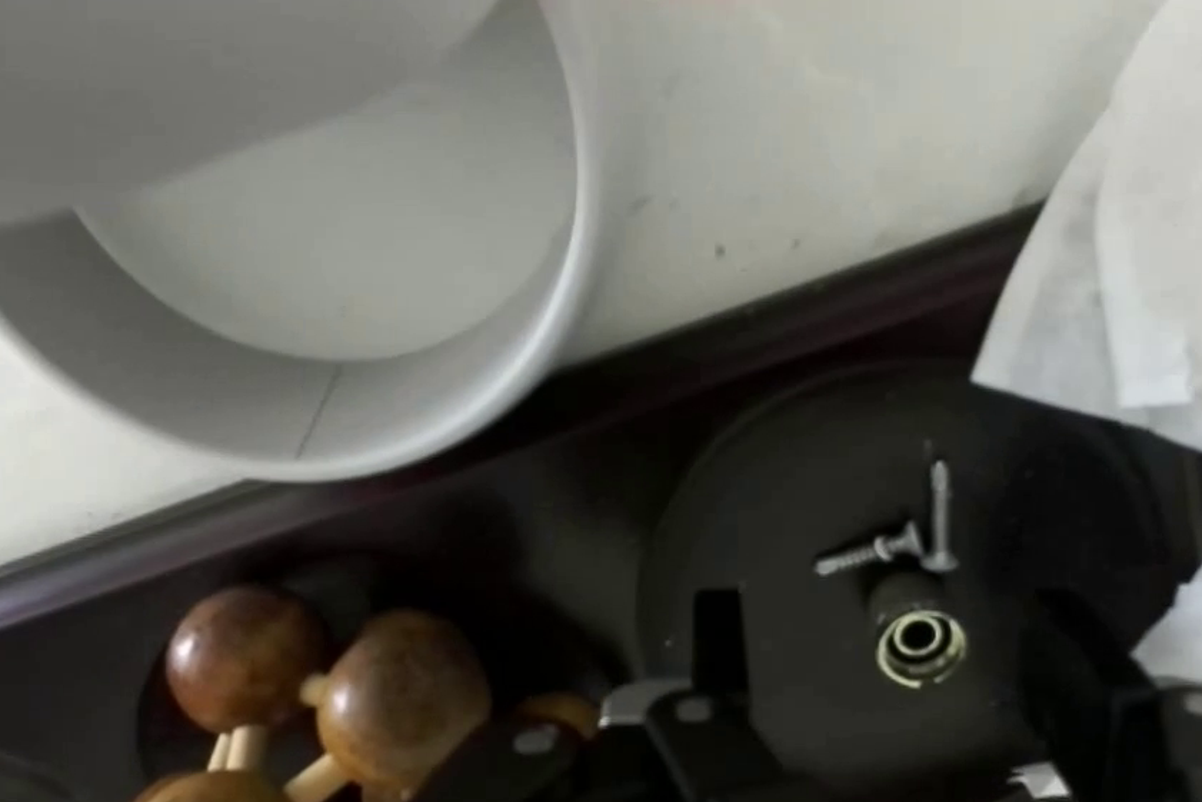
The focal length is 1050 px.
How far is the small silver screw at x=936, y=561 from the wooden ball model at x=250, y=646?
~110mm
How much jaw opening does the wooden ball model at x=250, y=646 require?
~21mm
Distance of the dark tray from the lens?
~172mm
